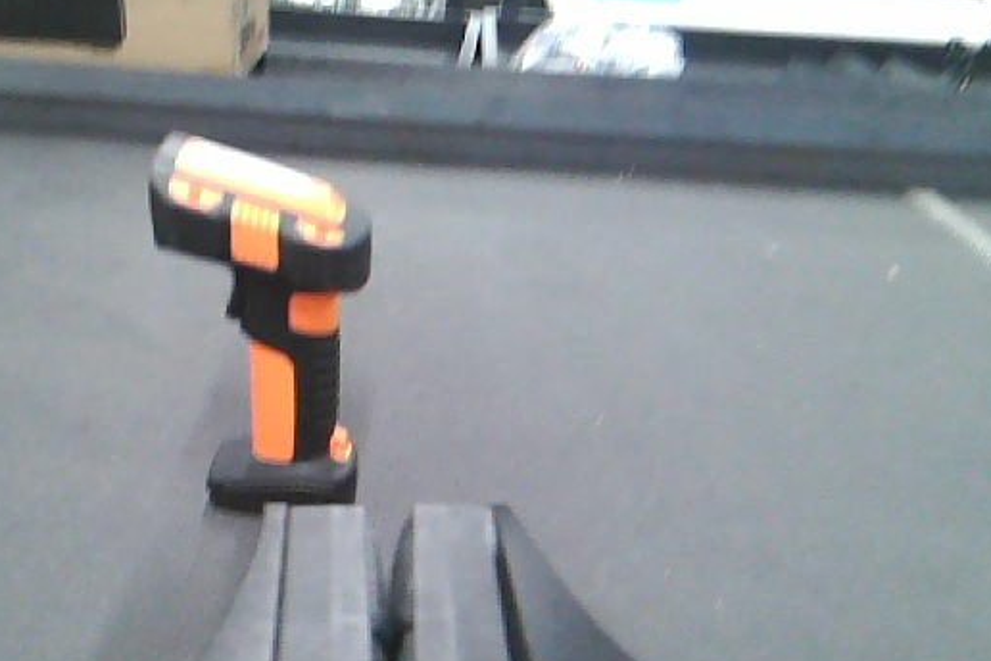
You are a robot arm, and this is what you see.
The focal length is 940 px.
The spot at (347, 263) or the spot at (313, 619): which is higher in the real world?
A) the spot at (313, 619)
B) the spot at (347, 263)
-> A
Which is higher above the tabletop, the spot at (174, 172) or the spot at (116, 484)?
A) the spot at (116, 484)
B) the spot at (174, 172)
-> B
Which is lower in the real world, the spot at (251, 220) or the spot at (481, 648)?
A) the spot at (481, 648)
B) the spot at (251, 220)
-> B
